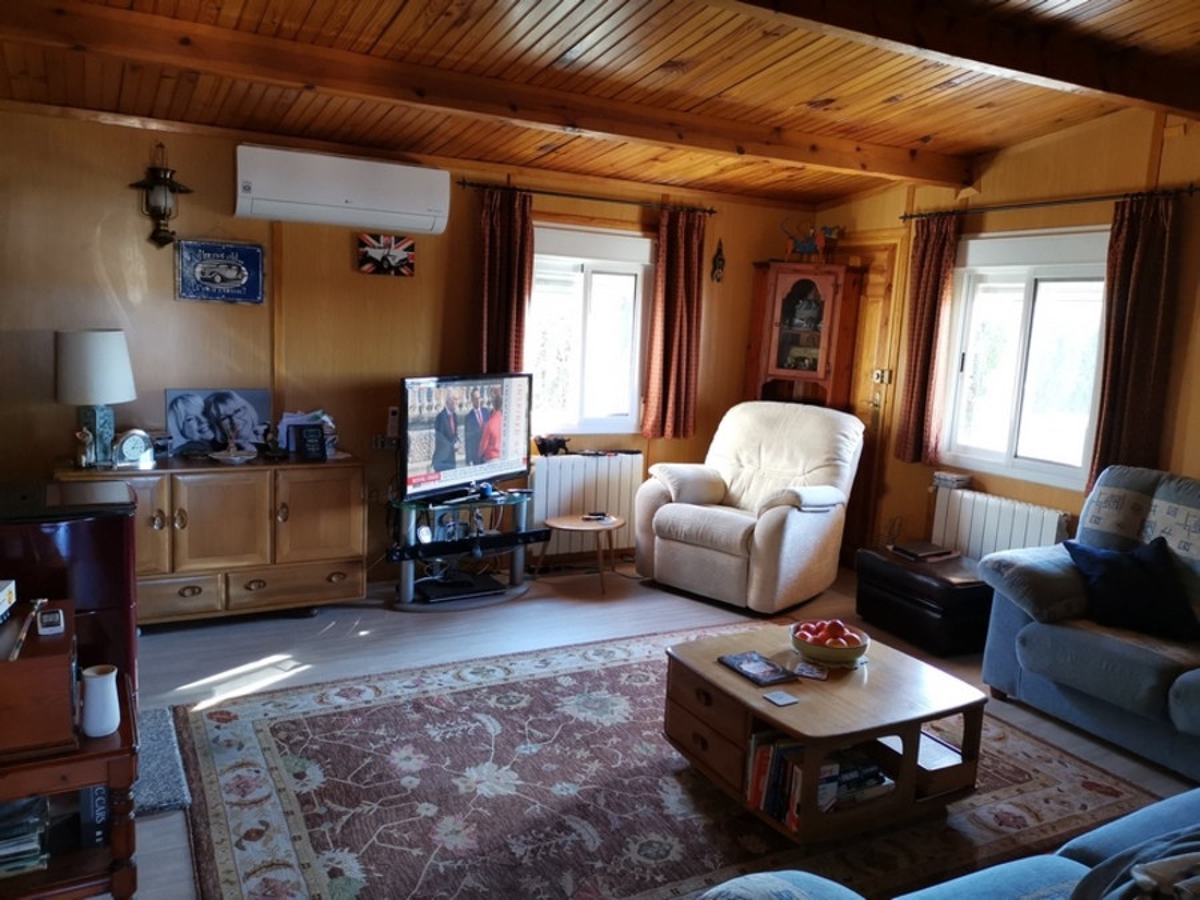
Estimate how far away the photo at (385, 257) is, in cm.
487.4
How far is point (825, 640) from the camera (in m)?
3.086
